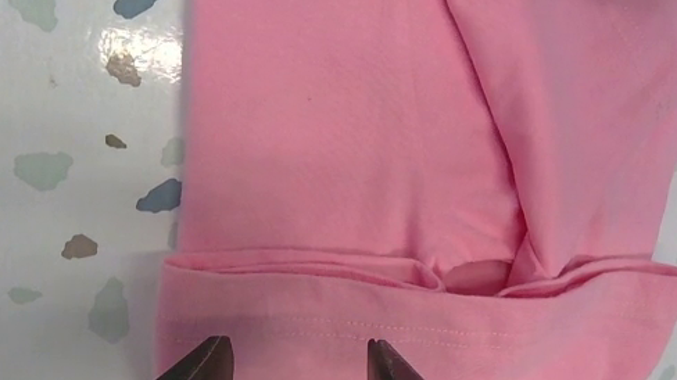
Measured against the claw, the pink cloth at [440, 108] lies right.
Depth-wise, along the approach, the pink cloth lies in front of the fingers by 0.098 m.
